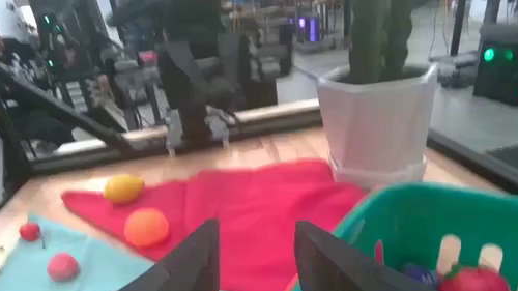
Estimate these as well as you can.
If you covered the left half of this photo with your hand, would most of the lemon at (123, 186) still be visible?
No
If an object sitting exactly at the photo's centre swapped places with the lemon, which way would the lemon move, left or right?
Right
Counting pixel columns from the left edge, does the orange at (147, 224) come after the middle column?
No
